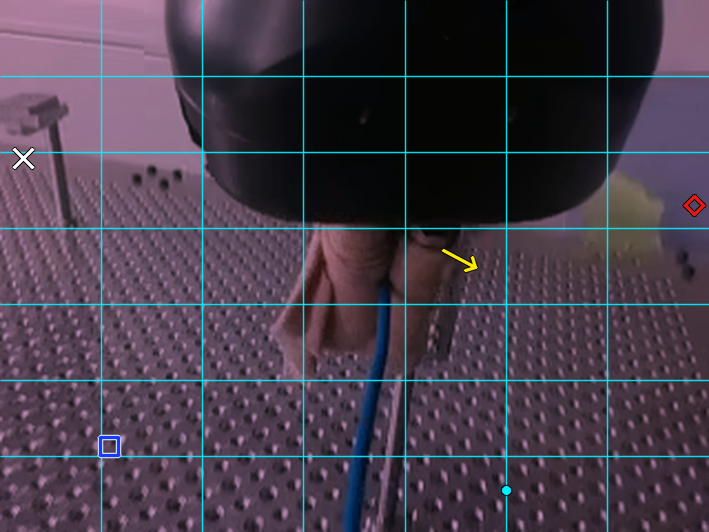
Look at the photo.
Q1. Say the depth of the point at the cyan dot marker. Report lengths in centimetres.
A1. 35 cm

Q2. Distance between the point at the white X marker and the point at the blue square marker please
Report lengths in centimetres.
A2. 48 cm

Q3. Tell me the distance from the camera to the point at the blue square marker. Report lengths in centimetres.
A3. 36 cm

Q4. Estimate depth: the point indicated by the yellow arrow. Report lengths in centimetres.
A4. 57 cm

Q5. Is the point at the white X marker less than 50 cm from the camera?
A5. no

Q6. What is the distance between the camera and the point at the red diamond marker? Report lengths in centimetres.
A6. 73 cm

